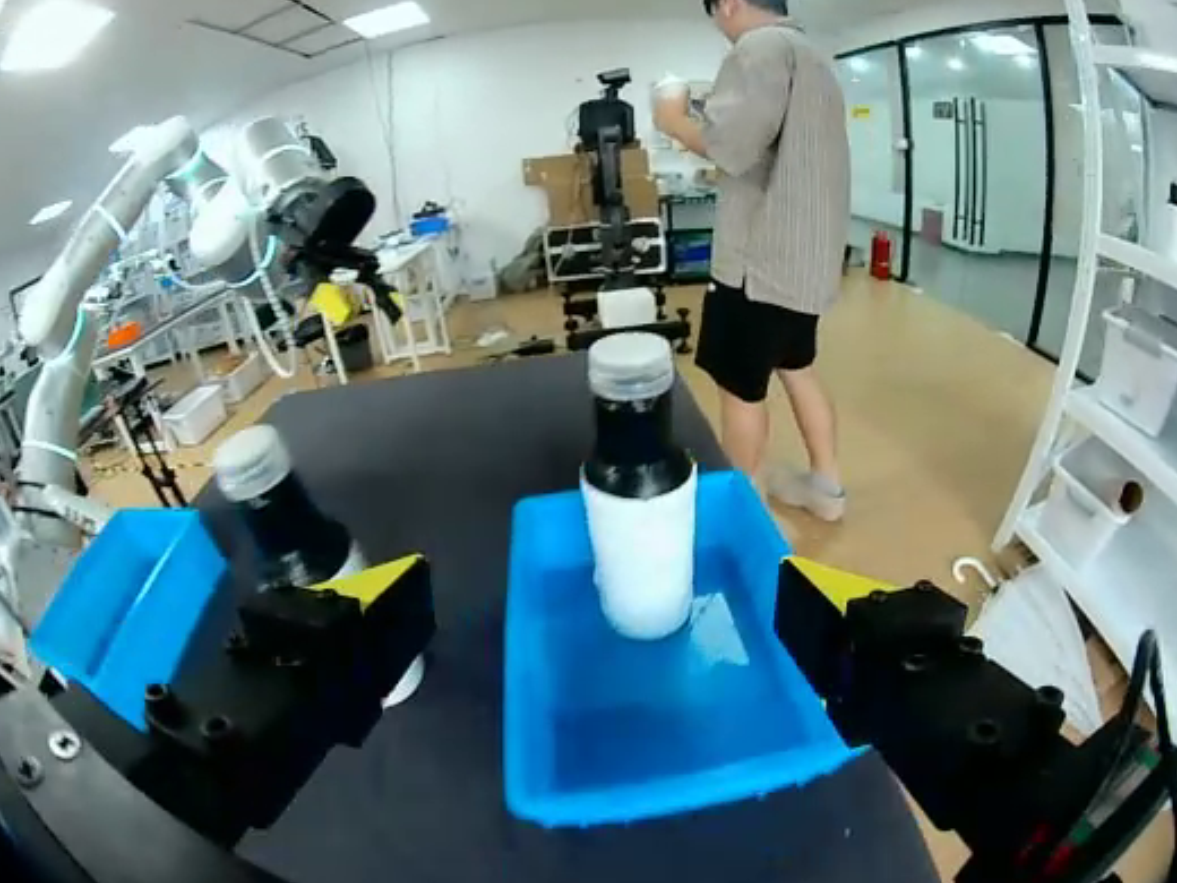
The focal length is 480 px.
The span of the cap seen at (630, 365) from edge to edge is 39 mm.
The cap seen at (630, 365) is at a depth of 216 mm.
